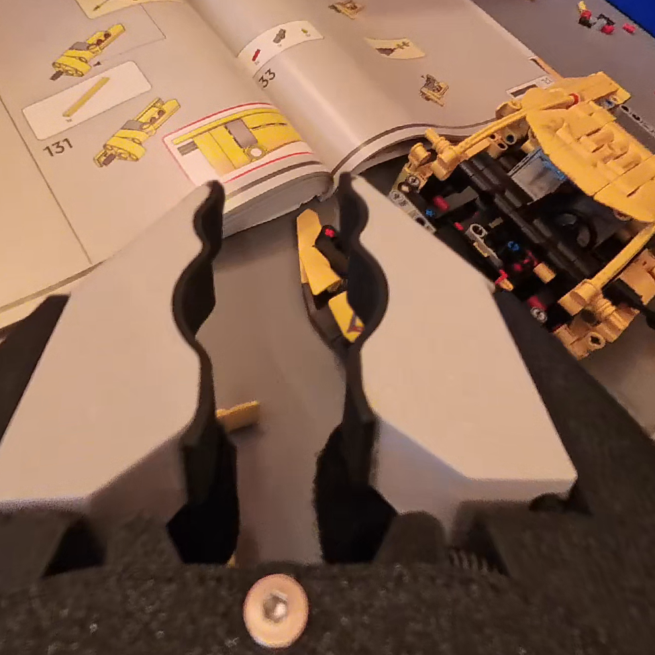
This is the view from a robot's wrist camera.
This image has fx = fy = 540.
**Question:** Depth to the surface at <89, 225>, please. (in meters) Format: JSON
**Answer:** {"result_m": 0.202}

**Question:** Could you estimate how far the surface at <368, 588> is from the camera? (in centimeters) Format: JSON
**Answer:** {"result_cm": 5.7}

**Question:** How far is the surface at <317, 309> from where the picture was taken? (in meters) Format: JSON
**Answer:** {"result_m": 0.227}

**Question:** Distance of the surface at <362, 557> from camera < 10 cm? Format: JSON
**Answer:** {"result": false}

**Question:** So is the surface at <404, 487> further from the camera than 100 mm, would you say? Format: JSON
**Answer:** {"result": false}

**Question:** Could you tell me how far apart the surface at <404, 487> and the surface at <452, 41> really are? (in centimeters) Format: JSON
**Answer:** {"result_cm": 38.7}

